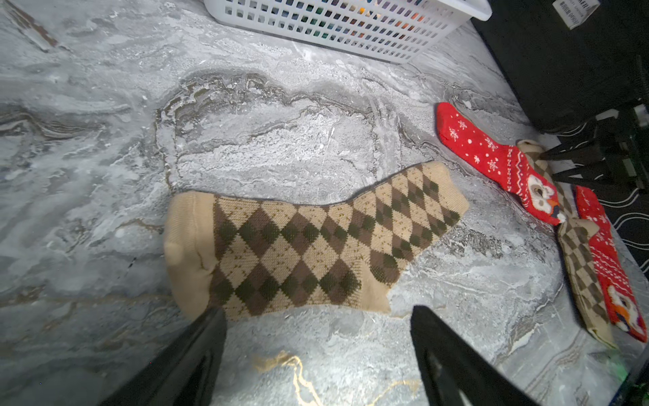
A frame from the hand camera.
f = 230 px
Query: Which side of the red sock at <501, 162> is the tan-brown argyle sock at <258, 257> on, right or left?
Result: left
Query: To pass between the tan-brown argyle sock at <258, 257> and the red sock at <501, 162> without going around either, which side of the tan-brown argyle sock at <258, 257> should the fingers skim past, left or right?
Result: right
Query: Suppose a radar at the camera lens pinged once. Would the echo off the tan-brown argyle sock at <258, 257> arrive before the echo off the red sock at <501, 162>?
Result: yes
